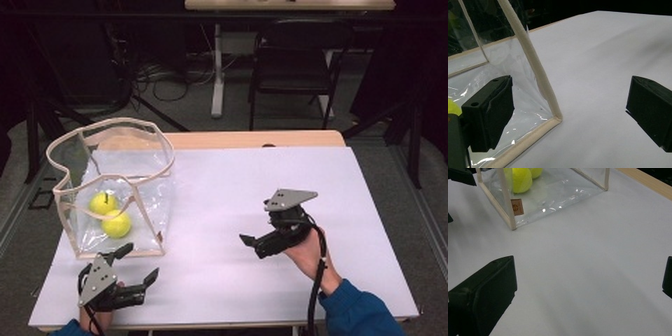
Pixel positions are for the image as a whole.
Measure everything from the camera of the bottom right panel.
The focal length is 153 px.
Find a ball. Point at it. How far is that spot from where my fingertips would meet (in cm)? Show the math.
Where the fingertips would meet: pixel (588, 260), depth ≈ 11.2 cm
Ball: pixel (520, 180), depth ≈ 32.6 cm
Ahead = object depth − fingertip depth = 32.6 − 11.2 = 21.4 cm
Right of the fingertips ≈ -13.0 cm
Down from the fingertips ≈ -16.1 cm
Straight-line distance = √(ahead² + right² + down²) = √(21.4² + (-13.0)² + (-16.1)²) = 29.8 cm
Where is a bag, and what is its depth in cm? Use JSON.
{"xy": [551, 192], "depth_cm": 37.1}
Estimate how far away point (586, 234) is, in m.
0.291
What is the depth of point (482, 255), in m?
0.257
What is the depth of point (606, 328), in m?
0.194
